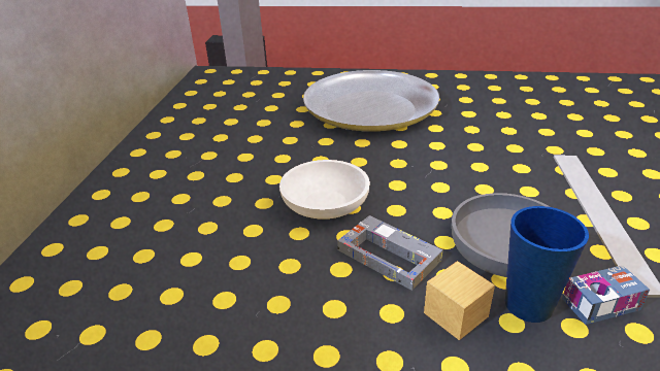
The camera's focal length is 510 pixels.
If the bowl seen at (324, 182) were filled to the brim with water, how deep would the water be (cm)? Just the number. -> 3.0
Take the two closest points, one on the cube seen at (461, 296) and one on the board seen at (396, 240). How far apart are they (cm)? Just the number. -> 3.0
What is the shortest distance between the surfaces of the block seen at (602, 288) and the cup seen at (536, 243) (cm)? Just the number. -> 1.1
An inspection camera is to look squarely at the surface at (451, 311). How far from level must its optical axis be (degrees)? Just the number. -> 0
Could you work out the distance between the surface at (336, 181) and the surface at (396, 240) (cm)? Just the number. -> 15.0
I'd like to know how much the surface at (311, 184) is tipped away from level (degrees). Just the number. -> 31
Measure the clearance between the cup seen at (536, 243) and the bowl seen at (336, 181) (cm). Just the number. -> 19.2
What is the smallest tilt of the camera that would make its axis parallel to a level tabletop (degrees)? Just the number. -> 34
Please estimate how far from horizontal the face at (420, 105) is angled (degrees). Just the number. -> 20
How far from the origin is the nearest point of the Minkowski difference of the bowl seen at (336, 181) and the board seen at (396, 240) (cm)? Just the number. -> 1.8
